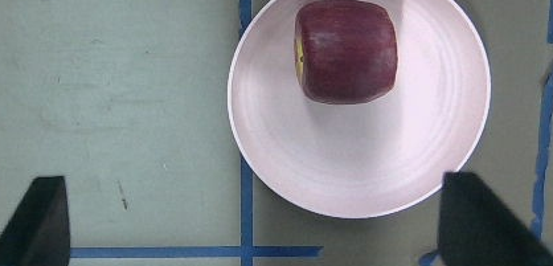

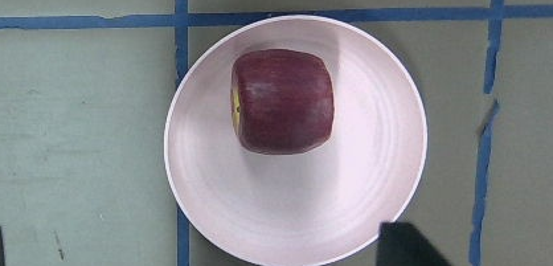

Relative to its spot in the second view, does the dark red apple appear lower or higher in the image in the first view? higher
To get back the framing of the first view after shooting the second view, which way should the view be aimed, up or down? down
